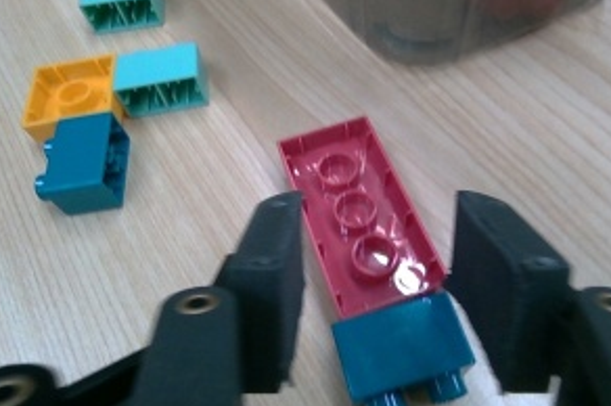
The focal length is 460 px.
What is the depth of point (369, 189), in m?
0.150
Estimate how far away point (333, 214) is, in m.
0.140
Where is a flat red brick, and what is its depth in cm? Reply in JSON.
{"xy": [360, 210], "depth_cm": 14.0}
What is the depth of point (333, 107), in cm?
17.4
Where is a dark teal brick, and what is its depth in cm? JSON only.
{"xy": [402, 348], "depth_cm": 11.1}
